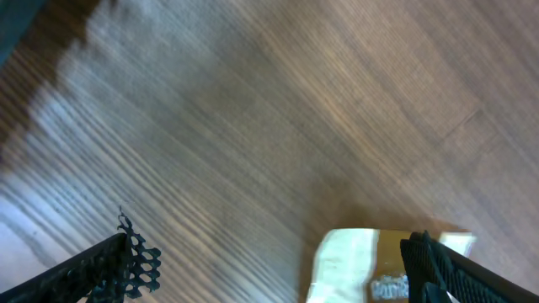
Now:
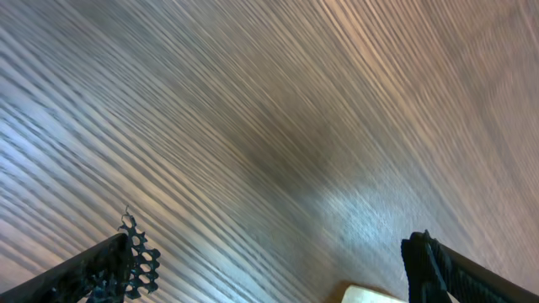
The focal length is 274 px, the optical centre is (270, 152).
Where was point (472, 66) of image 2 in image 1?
[453, 152]
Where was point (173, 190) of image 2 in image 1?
[233, 251]
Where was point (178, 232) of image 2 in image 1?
[237, 281]
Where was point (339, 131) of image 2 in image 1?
[352, 205]
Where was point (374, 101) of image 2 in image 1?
[377, 183]
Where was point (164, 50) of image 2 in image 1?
[230, 160]
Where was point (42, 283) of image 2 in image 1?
on the gripper
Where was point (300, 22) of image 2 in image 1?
[319, 135]
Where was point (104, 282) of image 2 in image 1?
on the gripper
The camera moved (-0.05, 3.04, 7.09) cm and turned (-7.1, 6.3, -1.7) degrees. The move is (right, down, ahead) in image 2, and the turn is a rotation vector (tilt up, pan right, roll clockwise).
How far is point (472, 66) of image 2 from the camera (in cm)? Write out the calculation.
Match in image 1: (453, 152)
Lens distortion: small
Without the rotation = (453, 152) rotated by (7.1, -6.3, 1.7) degrees = (414, 124)
Parallax in x = 414 - 472 = -58 px
Pixels from centre = 414 - 270 = 144 px
Depth = (focal length * move right - pixels from centre * move ahead) / parallax = (274 * (-0.05) - 144 * 7.09) / (-58) = (-13.7 - 1020.96) / (-58) = -1034.66 / (-58) = 17.8 cm
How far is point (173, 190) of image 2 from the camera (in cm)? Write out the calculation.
Match in image 1: (233, 251)
Lens distortion: small
Without the rotation = (233, 251) rotated by (7.1, -6.3, 1.7) degrees = (201, 214)
Parallax in x = 201 - 173 = 28 px
Pixels from centre = 201 - 270 = -69 px
Depth = (focal length * move right - pixels from centre * move ahead) / parallax = (274 * (-0.05) - (-69) * 7.09) / 28 = (-13.7 - (-489.21)) / 28 = 475.51 / 28 = 17.0 cm
